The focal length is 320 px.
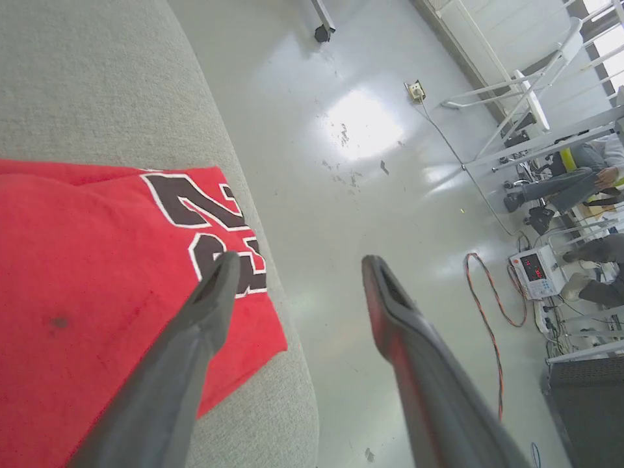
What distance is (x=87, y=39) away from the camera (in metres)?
0.207

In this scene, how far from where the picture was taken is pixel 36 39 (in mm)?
180

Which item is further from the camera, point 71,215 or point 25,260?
point 71,215

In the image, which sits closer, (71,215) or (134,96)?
(71,215)

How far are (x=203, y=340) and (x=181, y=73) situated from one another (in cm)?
26.3

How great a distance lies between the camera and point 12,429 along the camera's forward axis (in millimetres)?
114

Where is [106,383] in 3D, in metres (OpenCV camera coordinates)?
(-0.094, 0.069, 0.139)

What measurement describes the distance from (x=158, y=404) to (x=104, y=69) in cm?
23.7

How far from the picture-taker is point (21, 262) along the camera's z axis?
0.132m

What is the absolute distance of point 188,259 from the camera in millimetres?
189

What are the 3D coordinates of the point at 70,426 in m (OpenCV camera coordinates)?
(-0.102, 0.082, 0.126)

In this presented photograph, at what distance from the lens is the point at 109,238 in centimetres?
16.2

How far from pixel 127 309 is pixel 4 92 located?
0.137m

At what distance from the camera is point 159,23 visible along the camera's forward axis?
10.62 inches

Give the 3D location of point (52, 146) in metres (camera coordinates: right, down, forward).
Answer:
(-0.145, -0.049, 0.167)

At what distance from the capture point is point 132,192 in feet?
0.607

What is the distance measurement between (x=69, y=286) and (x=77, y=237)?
0.025 meters

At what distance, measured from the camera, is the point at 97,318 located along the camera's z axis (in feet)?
0.473

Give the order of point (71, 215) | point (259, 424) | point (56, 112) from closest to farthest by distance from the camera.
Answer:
point (71, 215) < point (56, 112) < point (259, 424)

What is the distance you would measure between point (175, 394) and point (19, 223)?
136 mm

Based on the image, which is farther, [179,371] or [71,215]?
[71,215]

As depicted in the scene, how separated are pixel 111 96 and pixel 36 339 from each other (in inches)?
6.25

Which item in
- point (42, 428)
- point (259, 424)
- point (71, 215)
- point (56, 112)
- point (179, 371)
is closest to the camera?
point (179, 371)
